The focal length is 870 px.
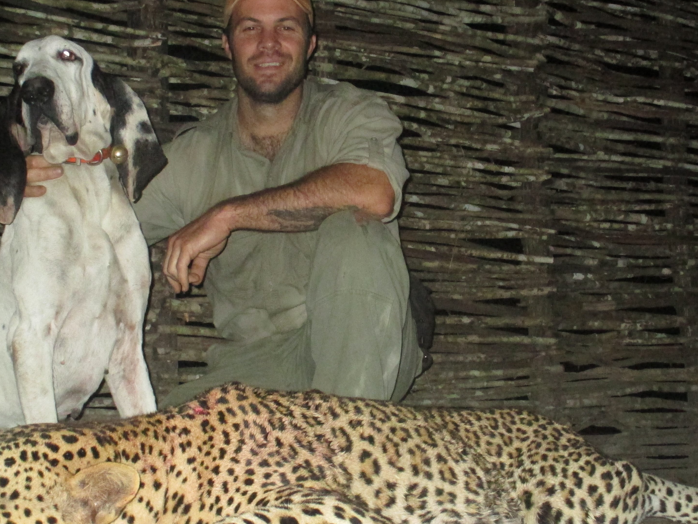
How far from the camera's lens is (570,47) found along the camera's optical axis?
5.06 m

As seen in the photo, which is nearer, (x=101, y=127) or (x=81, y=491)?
(x=81, y=491)

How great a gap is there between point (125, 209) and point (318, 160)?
0.91 meters

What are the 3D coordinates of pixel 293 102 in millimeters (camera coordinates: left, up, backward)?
(236, 686, -3790)

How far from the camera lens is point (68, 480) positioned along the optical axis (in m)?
2.06

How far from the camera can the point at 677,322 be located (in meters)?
5.11

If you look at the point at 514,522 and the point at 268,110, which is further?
the point at 268,110

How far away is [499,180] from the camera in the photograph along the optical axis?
188 inches

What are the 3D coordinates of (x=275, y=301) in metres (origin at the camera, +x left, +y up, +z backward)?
(0.31, -0.16, -3.67)

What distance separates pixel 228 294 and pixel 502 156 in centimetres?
183

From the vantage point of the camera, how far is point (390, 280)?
3.26 m

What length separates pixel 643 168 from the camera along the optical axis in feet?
17.1

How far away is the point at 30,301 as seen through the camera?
9.31 ft

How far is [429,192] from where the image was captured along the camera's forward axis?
15.2 feet

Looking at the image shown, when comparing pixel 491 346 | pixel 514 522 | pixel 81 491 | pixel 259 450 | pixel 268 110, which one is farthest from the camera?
pixel 491 346

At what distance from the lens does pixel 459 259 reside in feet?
15.3

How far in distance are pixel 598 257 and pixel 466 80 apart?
1.27m

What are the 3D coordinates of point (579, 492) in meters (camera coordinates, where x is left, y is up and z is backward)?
(-0.81, -0.81, -3.03)

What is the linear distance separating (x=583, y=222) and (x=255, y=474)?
3.17 metres

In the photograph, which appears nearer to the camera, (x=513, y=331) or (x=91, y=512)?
(x=91, y=512)

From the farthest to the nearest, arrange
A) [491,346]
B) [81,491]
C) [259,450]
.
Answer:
1. [491,346]
2. [259,450]
3. [81,491]

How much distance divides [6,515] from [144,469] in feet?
1.10

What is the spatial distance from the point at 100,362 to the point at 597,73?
3444mm
